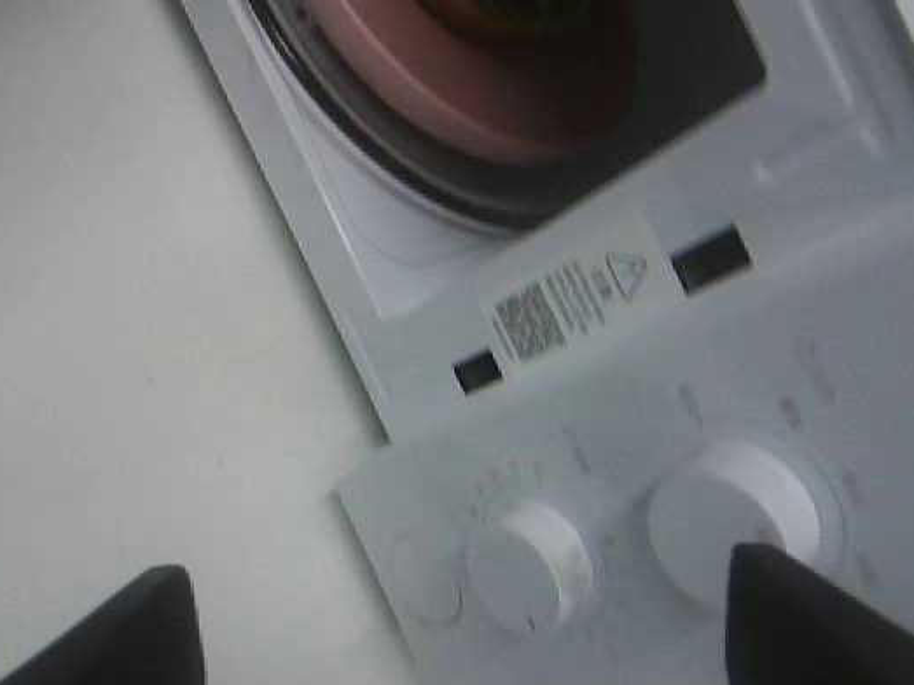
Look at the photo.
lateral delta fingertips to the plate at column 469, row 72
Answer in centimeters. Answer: right 1.4 cm
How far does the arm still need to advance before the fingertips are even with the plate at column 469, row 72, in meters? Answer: 0.297 m
